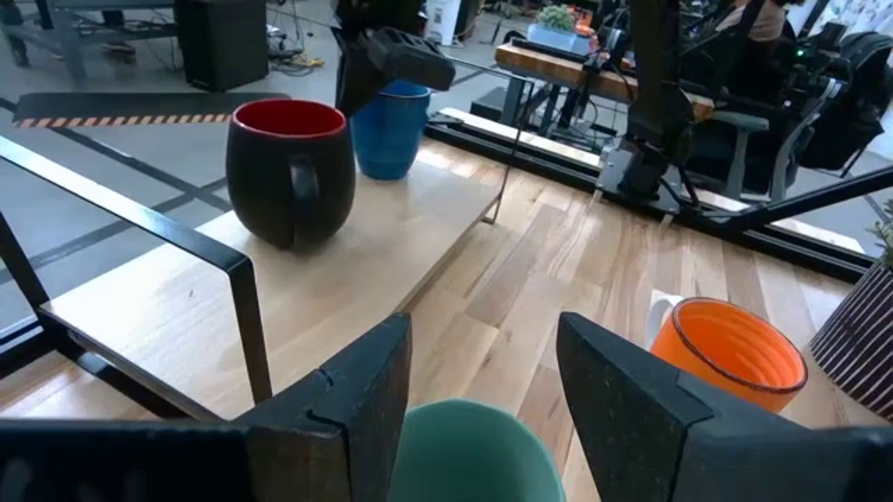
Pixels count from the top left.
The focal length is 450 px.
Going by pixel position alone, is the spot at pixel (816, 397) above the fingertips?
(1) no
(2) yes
1
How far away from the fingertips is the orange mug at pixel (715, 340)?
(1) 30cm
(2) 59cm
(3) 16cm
1
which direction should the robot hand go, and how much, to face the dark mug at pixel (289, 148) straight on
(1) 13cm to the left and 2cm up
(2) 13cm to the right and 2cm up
1
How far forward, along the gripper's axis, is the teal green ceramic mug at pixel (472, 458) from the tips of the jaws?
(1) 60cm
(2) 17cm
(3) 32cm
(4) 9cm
4
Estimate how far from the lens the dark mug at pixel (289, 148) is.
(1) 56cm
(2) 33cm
2
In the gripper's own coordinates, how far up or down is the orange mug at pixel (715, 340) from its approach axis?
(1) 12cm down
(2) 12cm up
1
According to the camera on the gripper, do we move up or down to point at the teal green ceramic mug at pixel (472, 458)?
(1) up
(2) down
2
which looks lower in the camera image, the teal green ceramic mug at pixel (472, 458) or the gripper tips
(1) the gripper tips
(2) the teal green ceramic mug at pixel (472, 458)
2
